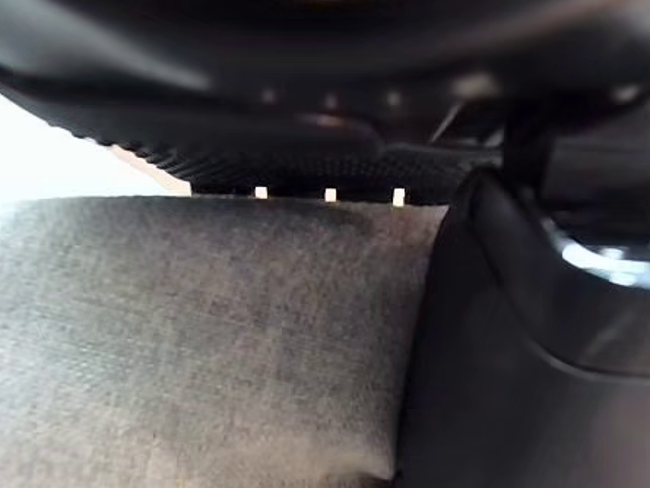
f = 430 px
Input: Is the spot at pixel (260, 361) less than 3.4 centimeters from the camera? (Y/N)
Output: N.
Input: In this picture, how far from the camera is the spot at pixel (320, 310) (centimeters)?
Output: About 7.1 centimeters.
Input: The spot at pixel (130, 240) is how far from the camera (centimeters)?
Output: About 7.2 centimeters.
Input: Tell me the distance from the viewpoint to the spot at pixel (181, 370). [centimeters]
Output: About 6.9 centimeters.
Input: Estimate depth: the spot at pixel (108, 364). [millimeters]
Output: About 69 millimeters.
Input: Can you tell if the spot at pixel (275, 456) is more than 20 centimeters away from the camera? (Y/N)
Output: N.
